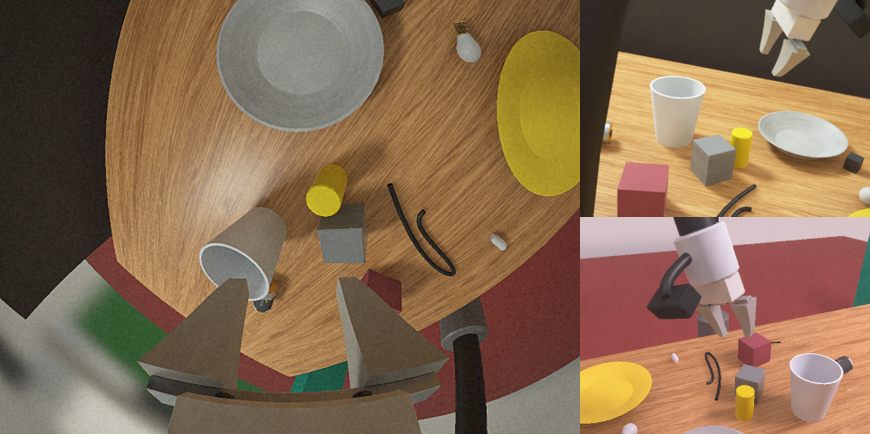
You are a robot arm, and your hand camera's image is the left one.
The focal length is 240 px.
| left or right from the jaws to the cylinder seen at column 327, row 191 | Right. |
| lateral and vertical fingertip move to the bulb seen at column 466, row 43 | Right by 14 centimetres, up by 15 centimetres. |
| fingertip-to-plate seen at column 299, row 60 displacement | Right by 1 centimetre, up by 12 centimetres, forward by 15 centimetres. |
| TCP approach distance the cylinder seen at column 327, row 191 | 11 centimetres. |
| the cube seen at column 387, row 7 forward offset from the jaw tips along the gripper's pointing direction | 10 centimetres. |
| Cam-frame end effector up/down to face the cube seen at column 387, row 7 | Up. |
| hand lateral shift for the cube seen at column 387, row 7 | Right by 7 centimetres. |
